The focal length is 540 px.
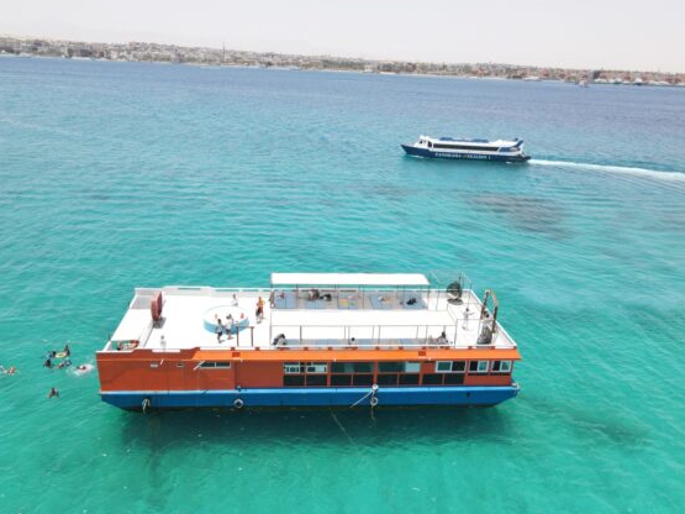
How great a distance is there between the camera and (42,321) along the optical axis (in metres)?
39.5

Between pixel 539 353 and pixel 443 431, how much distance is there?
12.3 meters

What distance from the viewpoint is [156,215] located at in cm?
6466

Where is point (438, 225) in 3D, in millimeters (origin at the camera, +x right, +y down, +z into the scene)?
(12278, -4012, 68814)

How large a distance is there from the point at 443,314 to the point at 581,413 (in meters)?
10.2

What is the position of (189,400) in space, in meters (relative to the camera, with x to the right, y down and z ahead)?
(-8.58, 8.06, 29.91)

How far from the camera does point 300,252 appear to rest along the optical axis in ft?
185

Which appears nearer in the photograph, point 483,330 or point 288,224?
point 483,330

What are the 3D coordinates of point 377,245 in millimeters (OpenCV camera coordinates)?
(3861, -1309, 60180)

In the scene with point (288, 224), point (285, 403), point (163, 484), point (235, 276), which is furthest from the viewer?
point (288, 224)

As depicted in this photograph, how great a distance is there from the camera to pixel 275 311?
32.7 meters

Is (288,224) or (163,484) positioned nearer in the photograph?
(163,484)

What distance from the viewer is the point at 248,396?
3022cm

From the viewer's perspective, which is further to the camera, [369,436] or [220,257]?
[220,257]

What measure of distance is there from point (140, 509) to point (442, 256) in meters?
40.1

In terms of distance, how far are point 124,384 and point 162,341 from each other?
3043 millimetres

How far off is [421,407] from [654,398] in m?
15.5

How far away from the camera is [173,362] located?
95.2 ft

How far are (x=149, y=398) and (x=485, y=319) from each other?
20.9 m

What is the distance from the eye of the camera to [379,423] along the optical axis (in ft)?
103

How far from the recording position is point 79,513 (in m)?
24.2

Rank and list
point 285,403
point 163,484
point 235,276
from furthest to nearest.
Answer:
point 235,276, point 285,403, point 163,484

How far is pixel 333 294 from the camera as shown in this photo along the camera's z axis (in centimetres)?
3604
